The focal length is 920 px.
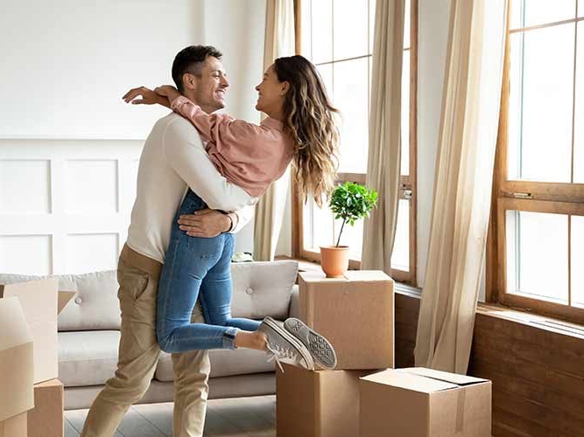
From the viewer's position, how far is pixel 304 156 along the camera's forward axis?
301cm

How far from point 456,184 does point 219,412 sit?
1.67m

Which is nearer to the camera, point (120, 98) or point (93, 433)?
point (93, 433)

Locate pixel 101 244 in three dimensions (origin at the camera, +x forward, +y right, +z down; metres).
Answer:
(6.76, -1.40, 0.19)

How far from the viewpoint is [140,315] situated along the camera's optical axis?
2981mm

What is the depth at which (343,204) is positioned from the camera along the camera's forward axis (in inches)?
169

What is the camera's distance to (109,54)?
266 inches

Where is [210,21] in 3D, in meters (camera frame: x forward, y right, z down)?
(7.01, -0.62, -1.50)

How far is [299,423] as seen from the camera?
13.3 feet

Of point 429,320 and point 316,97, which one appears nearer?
point 316,97

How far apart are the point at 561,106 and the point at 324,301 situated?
4.40ft

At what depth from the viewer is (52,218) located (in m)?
6.61

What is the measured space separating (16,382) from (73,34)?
4.49 m

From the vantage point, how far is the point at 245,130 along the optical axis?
2902 millimetres

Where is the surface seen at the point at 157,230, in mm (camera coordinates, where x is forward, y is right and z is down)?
(2941, -431, 38)

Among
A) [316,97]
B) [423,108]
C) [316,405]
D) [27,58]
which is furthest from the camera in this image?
[27,58]

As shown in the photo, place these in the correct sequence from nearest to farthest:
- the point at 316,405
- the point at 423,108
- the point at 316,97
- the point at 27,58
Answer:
1. the point at 316,97
2. the point at 316,405
3. the point at 423,108
4. the point at 27,58

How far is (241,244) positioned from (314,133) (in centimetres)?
419

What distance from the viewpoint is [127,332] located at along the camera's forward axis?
9.89 ft

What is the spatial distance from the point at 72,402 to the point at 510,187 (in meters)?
2.25

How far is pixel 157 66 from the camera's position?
690 cm

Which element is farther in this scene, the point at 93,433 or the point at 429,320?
the point at 429,320

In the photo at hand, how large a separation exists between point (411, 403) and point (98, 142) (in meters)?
4.06
